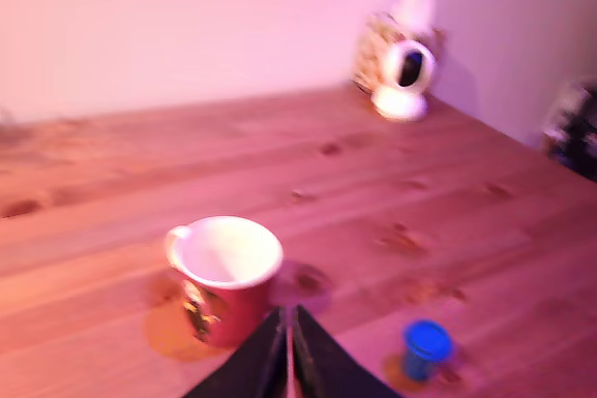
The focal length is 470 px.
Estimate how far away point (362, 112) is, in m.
0.796
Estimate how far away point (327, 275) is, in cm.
46.6
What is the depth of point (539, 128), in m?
1.348
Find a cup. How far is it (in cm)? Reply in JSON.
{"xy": [228, 257], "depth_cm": 41.2}
